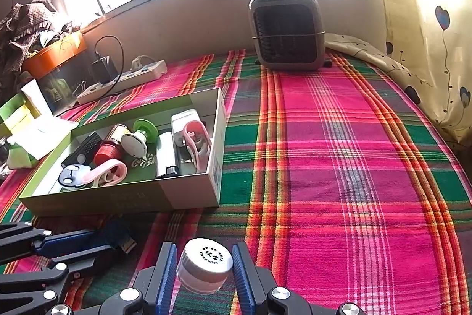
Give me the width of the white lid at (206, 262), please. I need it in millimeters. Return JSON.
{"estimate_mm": 25}
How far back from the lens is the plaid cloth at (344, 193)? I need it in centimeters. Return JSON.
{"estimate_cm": 15.5}
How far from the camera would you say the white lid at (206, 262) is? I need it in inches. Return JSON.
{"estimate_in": 4.4}
